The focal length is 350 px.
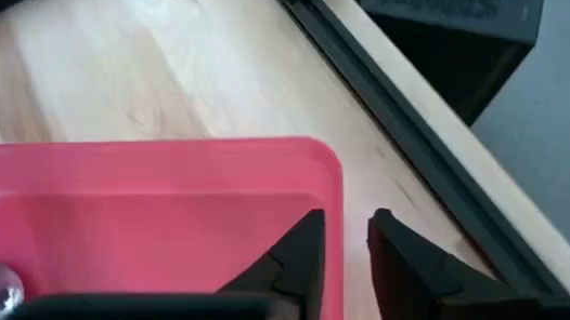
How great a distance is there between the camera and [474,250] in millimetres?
186

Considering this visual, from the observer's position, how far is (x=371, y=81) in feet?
0.706

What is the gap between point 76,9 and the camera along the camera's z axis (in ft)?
0.995

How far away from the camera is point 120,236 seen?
229 millimetres

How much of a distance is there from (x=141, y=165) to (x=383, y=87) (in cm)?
15.9

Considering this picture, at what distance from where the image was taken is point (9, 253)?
9.38 inches

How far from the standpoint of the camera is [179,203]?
229mm

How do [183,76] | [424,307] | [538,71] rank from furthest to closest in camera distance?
[538,71], [183,76], [424,307]

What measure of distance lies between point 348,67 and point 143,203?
0.158 meters

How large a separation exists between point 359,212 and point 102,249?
0.532 ft

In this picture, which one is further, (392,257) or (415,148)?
(415,148)

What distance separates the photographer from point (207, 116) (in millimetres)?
247

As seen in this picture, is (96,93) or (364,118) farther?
(96,93)

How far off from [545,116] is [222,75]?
1.127m

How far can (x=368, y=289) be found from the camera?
19.2 centimetres

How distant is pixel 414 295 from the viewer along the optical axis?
0.071 m

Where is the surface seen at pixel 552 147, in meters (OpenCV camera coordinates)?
(0.790, -0.037, 0.969)

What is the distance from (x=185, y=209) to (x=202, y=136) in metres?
0.050

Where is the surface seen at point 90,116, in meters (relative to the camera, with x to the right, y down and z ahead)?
(-0.139, -0.031, 0.263)

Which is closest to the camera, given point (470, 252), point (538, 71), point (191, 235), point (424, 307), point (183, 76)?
point (424, 307)

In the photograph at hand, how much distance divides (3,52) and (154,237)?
0.213 metres

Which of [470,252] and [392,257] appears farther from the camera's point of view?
[470,252]

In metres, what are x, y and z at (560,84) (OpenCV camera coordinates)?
(0.865, -0.237, 1.028)
